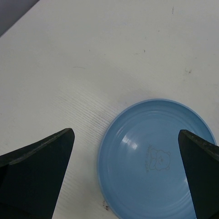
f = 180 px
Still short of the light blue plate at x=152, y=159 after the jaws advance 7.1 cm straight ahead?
no
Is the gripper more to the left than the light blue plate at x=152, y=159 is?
yes
